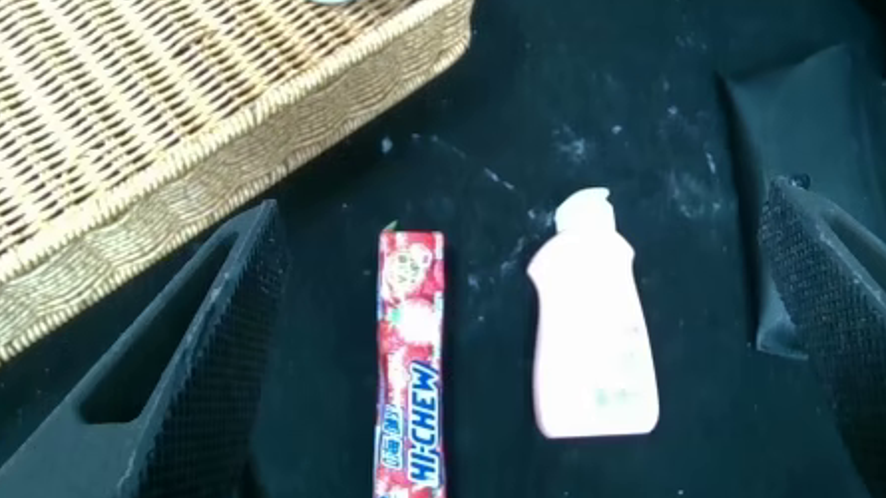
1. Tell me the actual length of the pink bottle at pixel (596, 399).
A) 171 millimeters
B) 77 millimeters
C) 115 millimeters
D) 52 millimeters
C
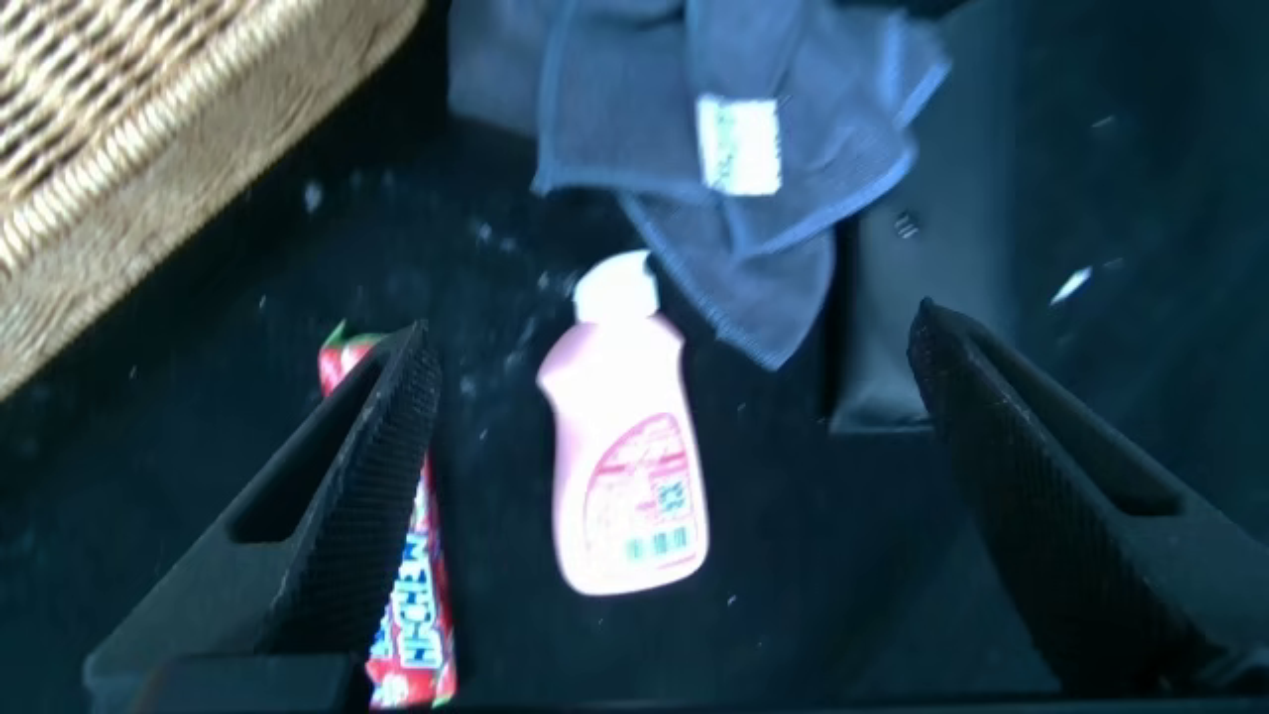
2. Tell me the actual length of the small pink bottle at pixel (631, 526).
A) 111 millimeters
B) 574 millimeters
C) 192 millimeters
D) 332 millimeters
A
